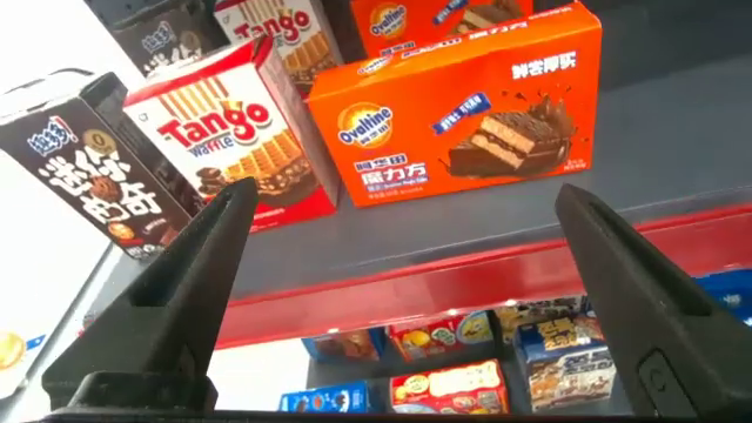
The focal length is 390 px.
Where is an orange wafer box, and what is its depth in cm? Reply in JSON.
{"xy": [220, 113], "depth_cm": 25.6}
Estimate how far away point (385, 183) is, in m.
0.290
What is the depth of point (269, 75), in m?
0.244
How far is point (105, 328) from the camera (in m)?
0.072
